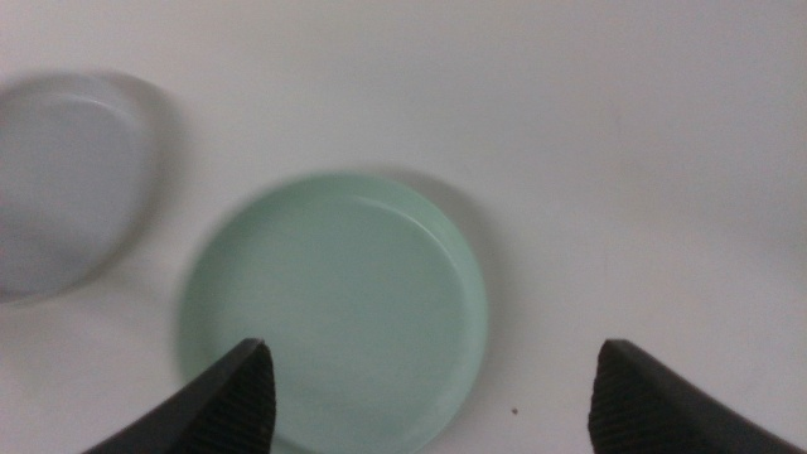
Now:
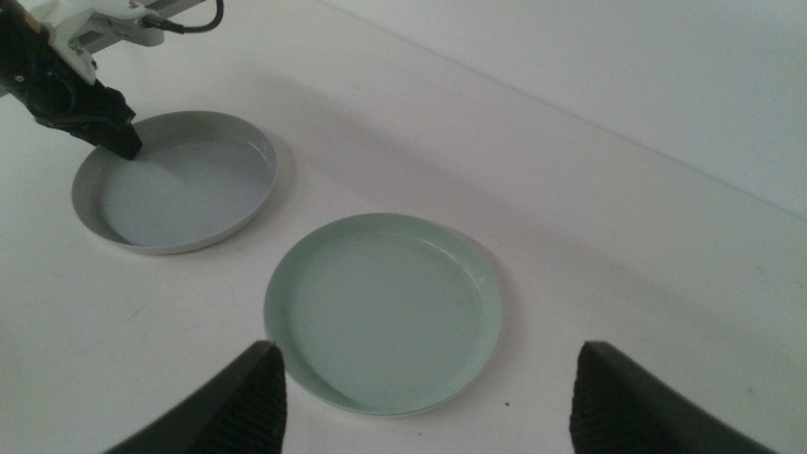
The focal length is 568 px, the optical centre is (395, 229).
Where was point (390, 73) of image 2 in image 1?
out of view
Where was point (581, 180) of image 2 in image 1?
[549, 54]
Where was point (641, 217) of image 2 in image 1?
[636, 88]
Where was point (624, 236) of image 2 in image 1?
[619, 123]
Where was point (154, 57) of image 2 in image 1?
out of view
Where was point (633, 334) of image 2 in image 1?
[653, 267]
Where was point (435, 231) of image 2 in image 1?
[369, 186]
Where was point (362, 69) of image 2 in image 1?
out of view
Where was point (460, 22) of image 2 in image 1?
out of view
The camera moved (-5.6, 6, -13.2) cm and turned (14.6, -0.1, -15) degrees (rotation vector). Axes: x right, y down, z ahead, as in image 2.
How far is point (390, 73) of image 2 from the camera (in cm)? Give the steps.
Match in image 1: out of view, so can't triangulate
Depth ≈ 66.9 cm
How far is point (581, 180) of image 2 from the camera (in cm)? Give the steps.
Match in image 1: (549, 54)
Lens distortion: small
Corrected for the turn = (549, 54) rotated by (-14.6, 0.1, 15) degrees = (565, 246)
Parallax in y = 246 − 180 = 66 px
Pixels from centre = 246 − 229 = 17 px
Depth = (focal length × move down − pixels from centre × move ahead) ÷ parallax = (568 × 6 − 17 × (-13.2)) ÷ 66 = (3408 − (-224.4)) ÷ 66 = 3632.4 ÷ 66 = 55.0 cm
